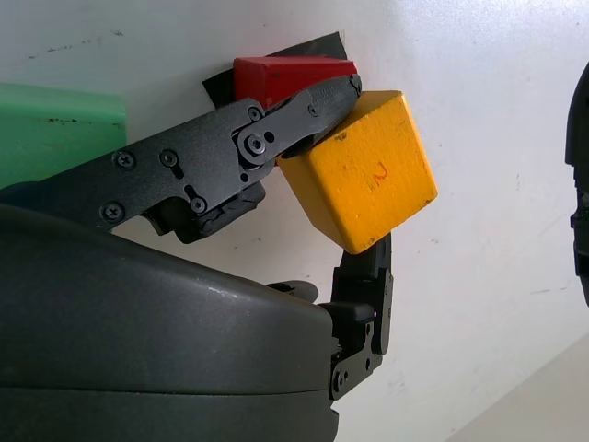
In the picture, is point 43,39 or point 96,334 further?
point 43,39

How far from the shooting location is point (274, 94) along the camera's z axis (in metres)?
0.169

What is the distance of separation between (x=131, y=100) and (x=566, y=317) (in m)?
0.692

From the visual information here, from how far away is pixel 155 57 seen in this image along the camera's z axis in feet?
0.590

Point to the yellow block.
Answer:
[359,182]

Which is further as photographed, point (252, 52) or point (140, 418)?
point (252, 52)

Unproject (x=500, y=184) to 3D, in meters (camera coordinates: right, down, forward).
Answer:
(0.196, -0.037, 0.355)

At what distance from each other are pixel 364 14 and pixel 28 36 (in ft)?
0.579

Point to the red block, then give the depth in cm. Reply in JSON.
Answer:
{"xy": [293, 75], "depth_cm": 16.9}

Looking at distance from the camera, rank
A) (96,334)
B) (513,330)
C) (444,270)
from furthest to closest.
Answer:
(513,330)
(444,270)
(96,334)

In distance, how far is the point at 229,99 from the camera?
0.203 m

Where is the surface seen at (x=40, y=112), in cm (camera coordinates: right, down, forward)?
(-9.3, -3.9, 12.7)

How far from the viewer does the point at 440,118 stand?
28.3 centimetres

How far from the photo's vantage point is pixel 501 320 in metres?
0.487

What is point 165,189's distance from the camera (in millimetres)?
79

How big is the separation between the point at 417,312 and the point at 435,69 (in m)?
0.246

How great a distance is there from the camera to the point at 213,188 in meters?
0.087

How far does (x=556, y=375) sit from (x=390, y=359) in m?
0.411

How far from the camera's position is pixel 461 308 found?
1.398 feet
